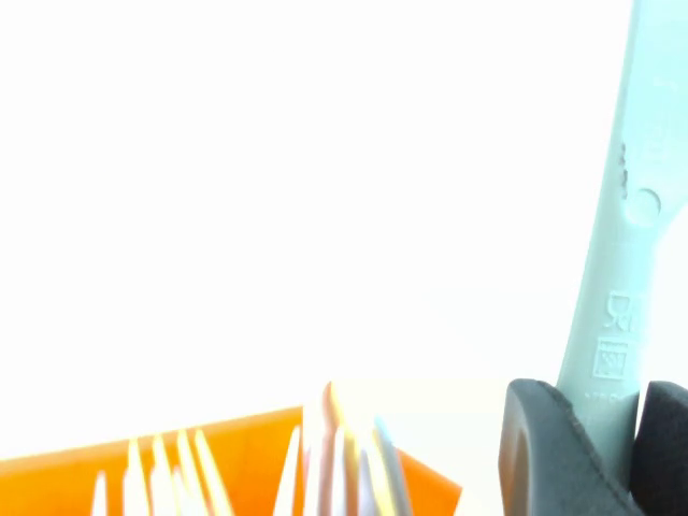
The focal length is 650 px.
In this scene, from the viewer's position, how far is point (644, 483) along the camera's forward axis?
0.353 ft

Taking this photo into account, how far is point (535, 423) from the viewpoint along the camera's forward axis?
0.094m

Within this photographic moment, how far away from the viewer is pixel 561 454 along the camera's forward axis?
0.280 ft

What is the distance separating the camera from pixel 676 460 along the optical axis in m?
0.098

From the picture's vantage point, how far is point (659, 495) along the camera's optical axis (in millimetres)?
103

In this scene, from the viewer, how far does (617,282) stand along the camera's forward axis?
0.402ft

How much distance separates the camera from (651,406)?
106 millimetres

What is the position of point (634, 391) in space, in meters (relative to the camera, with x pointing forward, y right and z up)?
(0.125, 0.056, -0.024)

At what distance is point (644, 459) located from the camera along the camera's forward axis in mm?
108

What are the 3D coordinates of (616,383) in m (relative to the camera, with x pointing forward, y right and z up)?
(0.126, 0.053, -0.022)

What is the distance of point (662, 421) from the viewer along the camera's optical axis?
10.2 cm

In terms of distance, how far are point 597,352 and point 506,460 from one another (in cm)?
3.1

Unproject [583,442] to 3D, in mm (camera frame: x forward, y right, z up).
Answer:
(89, 33, -24)
